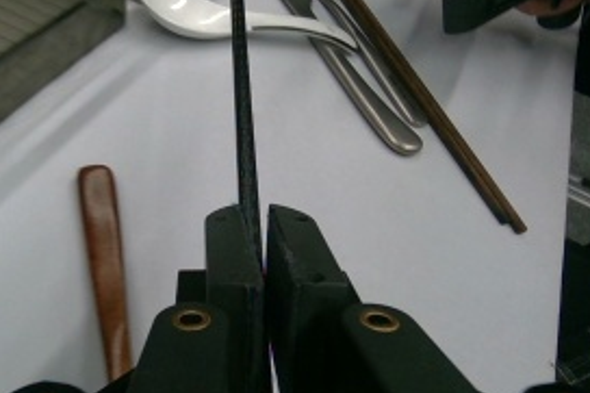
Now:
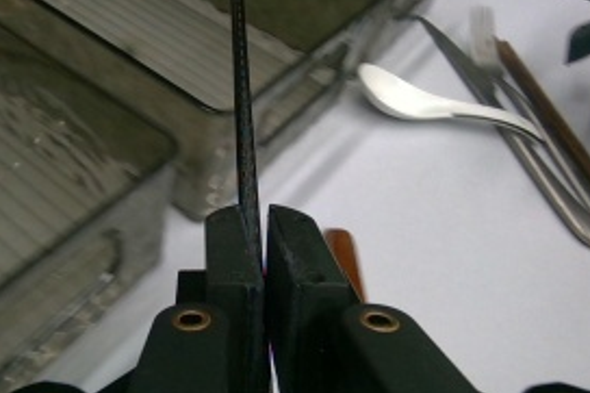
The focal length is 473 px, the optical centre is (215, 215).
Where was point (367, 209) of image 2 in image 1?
[145, 141]
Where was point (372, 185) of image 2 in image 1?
[154, 114]
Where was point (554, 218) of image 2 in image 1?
[365, 128]
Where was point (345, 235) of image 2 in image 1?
[106, 172]
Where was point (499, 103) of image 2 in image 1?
[314, 14]
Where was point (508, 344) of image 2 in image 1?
hidden
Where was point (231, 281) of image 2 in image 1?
on the gripper
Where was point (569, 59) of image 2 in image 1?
out of view
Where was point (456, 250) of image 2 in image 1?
hidden
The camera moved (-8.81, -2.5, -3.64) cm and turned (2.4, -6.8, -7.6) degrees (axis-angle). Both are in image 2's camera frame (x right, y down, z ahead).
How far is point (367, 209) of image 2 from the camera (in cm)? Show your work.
Same point in image 1: (145, 141)
Lens distortion: small
Without the rotation = (145, 141) rotated by (-2.4, 6.8, 7.6) degrees = (211, 157)
Shift in x = 211 - 367 = -156 px
Pixels from centre = 211 - 215 = -4 px
Depth = (focal length · move right - pixels from centre · move ahead) / shift = (473 · (-8.81) - (-4) · (-3.64)) / (-156) = (-4167.13 - 14.56) / (-156) = -4181.69 / (-156) = 26.8 cm
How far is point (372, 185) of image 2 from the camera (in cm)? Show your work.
Same point in image 1: (154, 114)
Lens distortion: small
Without the rotation = (154, 114) rotated by (-2.4, 6.8, 7.6) degrees = (223, 132)
Shift in x = 223 - 372 = -149 px
Pixels from centre = 223 - 215 = 8 px
Depth = (focal length · move right - pixels from centre · move ahead) / shift = (473 · (-8.81) - 8 · (-3.64)) / (-149) = (-4167.13 - (-29.12)) / (-149) = -4138.01 / (-149) = 27.8 cm
